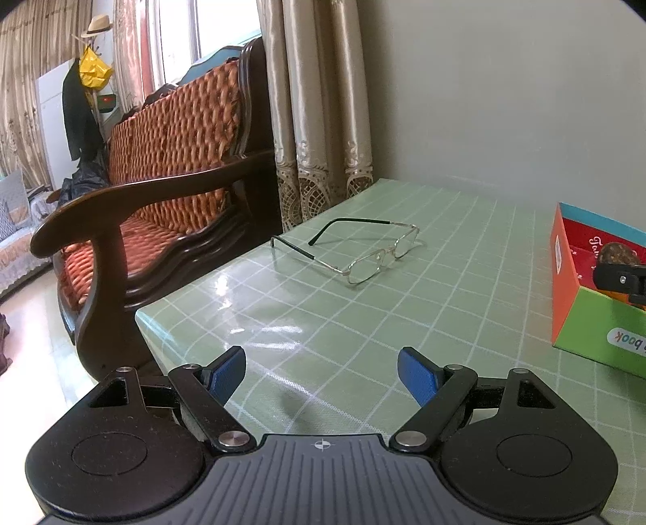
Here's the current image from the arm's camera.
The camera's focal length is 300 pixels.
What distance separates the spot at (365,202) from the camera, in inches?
18.9 in

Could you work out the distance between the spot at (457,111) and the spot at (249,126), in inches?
18.5 in

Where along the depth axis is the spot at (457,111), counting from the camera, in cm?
48.4 cm

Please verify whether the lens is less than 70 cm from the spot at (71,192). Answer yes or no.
no

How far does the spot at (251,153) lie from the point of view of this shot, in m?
0.644 m

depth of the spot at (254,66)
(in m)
0.582 m

